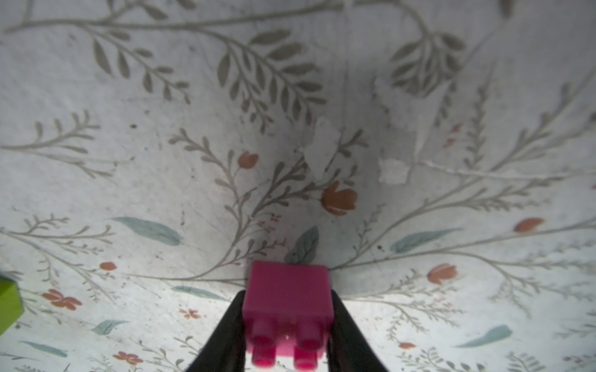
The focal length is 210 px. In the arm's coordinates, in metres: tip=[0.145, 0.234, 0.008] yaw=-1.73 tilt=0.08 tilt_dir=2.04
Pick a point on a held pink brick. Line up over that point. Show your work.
Held pink brick: at (287, 291)
Where the gripper would land: (290, 301)
Error right in the picture ≈ 0.000 m
Error up in the picture ≈ 0.019 m
Picture right, in the arm's axes = (cos(yaw), sin(yaw)) = (cos(-1.73), sin(-1.73)) = (-0.159, -0.987)
Picture up, in the arm's axes = (-sin(yaw), cos(yaw)) = (0.987, -0.159)
Move = error right × picture right + error up × picture up = 0.000 × (-0.159, -0.987) + 0.019 × (0.987, -0.159) = (0.019, -0.003) m
Goal = tip + move = (0.145, 0.234) + (0.019, -0.003) = (0.164, 0.231) m
Length of the move = √(0.019² + (-0.003)²) = 0.019 m
Lined up already (within 0.02 m)? 0.019 < 0.02, so yes
